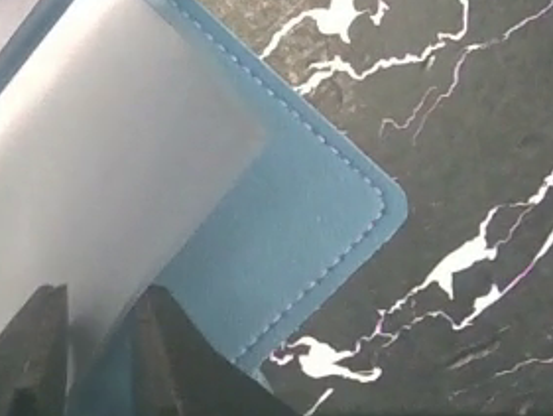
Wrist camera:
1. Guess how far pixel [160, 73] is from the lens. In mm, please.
142
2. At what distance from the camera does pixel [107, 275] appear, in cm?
14.3
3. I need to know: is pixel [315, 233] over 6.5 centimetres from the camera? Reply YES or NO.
YES
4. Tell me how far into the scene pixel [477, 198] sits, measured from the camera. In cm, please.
20.3
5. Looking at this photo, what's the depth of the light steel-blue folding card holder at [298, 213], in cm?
14.1
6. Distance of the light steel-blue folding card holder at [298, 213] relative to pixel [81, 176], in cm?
3.7
